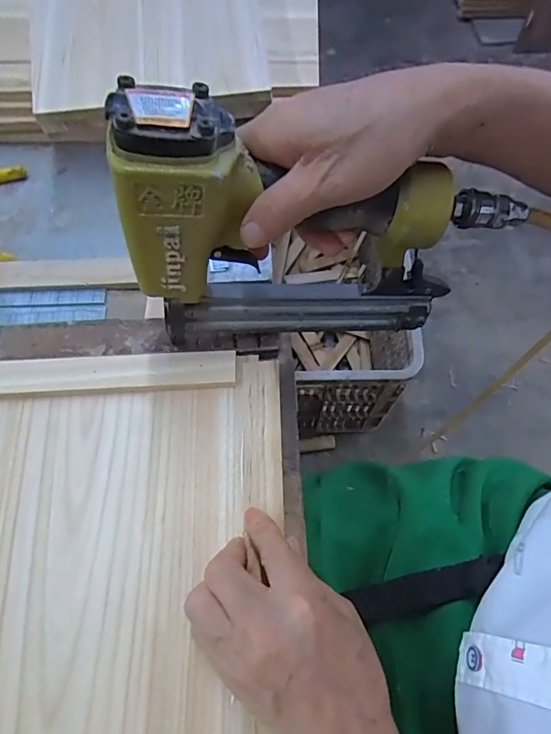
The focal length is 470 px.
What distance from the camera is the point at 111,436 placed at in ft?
1.10

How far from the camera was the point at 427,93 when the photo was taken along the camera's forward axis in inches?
9.46

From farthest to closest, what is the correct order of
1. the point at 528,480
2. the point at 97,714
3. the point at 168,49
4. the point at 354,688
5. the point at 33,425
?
1. the point at 168,49
2. the point at 528,480
3. the point at 33,425
4. the point at 97,714
5. the point at 354,688

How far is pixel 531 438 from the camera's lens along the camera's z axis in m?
1.06

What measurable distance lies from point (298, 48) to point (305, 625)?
50.4 centimetres

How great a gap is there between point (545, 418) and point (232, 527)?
1014 mm

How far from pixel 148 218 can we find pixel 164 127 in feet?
0.14

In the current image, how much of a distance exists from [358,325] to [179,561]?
0.22 meters

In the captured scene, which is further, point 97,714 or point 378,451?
point 378,451

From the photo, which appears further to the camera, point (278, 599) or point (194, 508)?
point (194, 508)

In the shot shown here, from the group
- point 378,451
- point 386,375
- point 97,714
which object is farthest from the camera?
point 378,451

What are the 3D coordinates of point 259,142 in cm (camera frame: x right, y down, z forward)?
(-0.8, -11.6, 25.3)

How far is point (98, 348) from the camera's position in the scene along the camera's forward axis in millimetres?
365

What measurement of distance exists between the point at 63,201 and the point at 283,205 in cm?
29.5

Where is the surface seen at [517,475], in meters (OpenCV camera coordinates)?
(0.210, 0.096, 0.399)

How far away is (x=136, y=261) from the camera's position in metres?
0.27

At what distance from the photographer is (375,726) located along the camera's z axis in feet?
0.71

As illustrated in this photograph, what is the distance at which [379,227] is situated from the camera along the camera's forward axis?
0.29 meters

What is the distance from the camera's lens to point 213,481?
32.6 centimetres

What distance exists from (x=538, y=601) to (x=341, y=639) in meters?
0.10

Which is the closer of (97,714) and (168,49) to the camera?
(97,714)

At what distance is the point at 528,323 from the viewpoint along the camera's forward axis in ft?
4.00

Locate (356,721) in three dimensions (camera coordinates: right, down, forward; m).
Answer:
(0.039, 0.172, 0.214)
